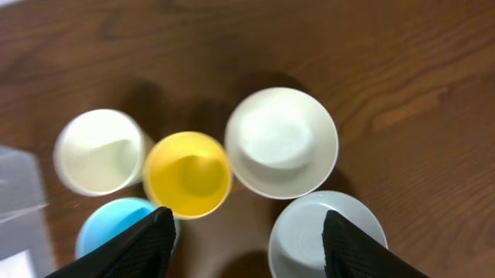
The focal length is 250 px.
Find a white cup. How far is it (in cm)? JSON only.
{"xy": [104, 145], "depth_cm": 27.0}
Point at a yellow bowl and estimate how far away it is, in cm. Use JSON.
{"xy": [188, 174], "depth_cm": 29.8}
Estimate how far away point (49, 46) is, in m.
0.326
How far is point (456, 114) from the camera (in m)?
0.318
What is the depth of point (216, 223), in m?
0.291
